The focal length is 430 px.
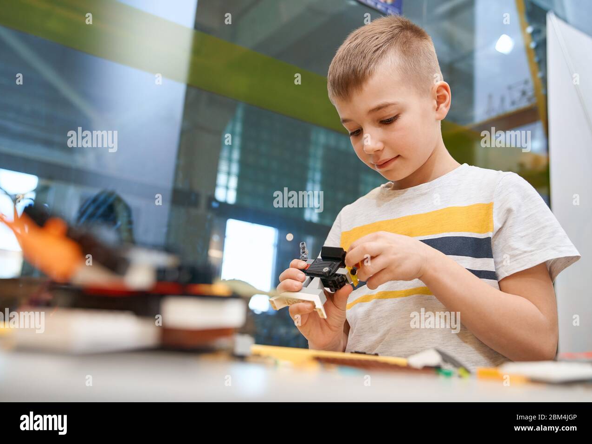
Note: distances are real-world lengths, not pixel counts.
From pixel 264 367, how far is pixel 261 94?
1.78 m

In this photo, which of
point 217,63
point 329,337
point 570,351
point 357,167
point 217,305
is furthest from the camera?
point 357,167

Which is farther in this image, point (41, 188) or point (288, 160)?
point (288, 160)

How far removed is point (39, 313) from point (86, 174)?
155cm

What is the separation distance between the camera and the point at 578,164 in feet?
5.04

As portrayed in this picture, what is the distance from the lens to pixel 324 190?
214cm

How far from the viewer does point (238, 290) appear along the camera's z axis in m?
0.28

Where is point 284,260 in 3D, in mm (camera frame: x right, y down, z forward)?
(-51, 174, 1946)

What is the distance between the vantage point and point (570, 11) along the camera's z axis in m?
2.48

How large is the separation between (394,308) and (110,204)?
1.29m

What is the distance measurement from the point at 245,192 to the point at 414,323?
131cm

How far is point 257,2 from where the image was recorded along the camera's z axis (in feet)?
6.49

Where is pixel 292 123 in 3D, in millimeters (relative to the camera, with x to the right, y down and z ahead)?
(-16, -463, 2014)

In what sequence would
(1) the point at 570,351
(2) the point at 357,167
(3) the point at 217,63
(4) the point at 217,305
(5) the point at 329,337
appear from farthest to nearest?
(2) the point at 357,167, (3) the point at 217,63, (1) the point at 570,351, (5) the point at 329,337, (4) the point at 217,305

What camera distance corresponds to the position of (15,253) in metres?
0.46

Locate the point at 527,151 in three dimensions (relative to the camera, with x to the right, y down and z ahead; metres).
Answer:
(1.19, -0.36, 2.20)

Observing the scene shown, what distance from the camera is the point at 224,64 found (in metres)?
1.87

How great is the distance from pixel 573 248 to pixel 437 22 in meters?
2.19

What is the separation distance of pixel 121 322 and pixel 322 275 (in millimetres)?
306

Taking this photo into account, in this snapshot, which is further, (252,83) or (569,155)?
(252,83)

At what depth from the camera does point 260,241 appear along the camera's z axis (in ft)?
6.31

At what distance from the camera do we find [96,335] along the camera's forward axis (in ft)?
0.70

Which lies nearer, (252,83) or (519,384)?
(519,384)
